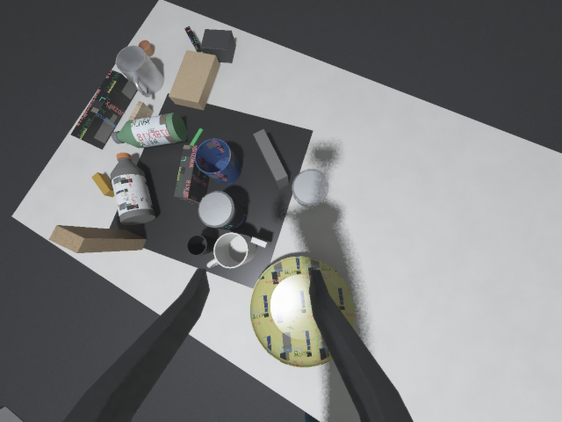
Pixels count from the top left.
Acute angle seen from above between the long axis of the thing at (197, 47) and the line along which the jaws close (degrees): 61
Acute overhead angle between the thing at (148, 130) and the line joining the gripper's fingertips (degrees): 8
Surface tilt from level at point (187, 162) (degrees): 0
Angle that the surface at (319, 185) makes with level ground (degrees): 0
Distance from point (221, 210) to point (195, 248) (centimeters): 13.6
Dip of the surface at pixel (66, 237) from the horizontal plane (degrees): 0
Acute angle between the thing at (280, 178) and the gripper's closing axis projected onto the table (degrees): 64
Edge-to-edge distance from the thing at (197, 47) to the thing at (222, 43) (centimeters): 2.0
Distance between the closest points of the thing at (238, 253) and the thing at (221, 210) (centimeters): 1.3
